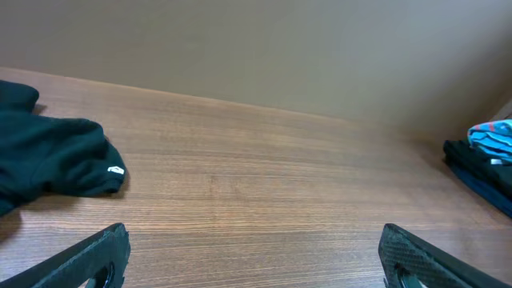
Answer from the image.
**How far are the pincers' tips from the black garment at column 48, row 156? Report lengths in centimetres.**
About 29.3 cm

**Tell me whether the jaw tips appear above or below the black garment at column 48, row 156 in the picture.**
Below

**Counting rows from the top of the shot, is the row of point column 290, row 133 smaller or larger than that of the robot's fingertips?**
Smaller

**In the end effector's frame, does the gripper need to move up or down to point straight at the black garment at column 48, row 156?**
Down

